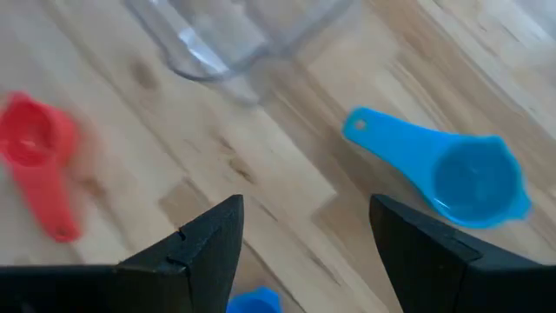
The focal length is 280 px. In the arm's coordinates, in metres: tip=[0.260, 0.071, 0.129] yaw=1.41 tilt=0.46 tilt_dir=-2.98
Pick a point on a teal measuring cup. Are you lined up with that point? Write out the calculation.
Teal measuring cup: pixel (462, 169)
Going straight down, the gripper lands at: (320, 190)
Error right in the image ≈ 0.117 m
Error up in the image ≈ 0.018 m
Image right, in the arm's axes = (cos(yaw), sin(yaw)) = (cos(1.41), sin(1.41)) = (0.160, 0.987)
Image up, in the arm's axes = (-sin(yaw), cos(yaw)) = (-0.987, 0.160)
Move = error right × image right + error up × image up = 0.117 × (0.160, 0.987) + 0.018 × (-0.987, 0.160) = (0.001, 0.118) m
Goal = tip + move = (0.260, 0.071) + (0.001, 0.118) = (0.261, 0.189) m
Distance to move = √(0.001² + 0.118²) = 0.118 m
Lined up (within 0.02 m)? 0.118 ≥ 0.02, so no
